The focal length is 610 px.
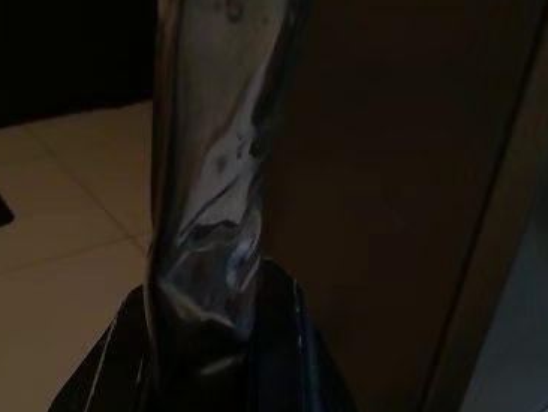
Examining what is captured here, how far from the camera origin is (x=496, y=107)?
2.091ft

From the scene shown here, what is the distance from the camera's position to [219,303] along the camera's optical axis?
0.235 feet

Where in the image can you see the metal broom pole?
[223, 120]

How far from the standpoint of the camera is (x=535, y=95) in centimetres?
60.3

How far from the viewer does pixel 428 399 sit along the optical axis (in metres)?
0.798

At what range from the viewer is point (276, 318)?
3.01 inches

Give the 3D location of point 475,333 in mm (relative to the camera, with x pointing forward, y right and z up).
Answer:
(726, 245, -154)

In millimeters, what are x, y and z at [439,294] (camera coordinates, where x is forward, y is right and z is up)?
(752, 208, -110)

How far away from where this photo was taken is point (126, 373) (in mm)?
72

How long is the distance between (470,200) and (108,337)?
65.8cm

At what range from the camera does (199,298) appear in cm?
7.1

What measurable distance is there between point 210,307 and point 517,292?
719 mm

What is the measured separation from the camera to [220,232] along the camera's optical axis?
0.069 m
